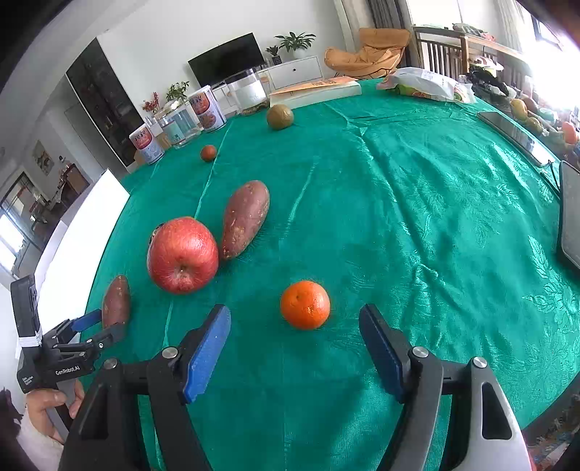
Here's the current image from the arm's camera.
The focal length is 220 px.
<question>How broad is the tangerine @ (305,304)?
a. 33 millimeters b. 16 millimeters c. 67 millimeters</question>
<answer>a. 33 millimeters</answer>
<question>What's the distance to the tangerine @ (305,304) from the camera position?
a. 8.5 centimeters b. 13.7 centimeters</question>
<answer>b. 13.7 centimeters</answer>
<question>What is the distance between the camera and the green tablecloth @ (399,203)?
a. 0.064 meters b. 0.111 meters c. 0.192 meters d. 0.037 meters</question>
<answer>c. 0.192 meters</answer>
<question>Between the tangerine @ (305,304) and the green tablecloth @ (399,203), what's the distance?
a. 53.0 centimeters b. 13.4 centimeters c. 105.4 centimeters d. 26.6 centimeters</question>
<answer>b. 13.4 centimeters</answer>
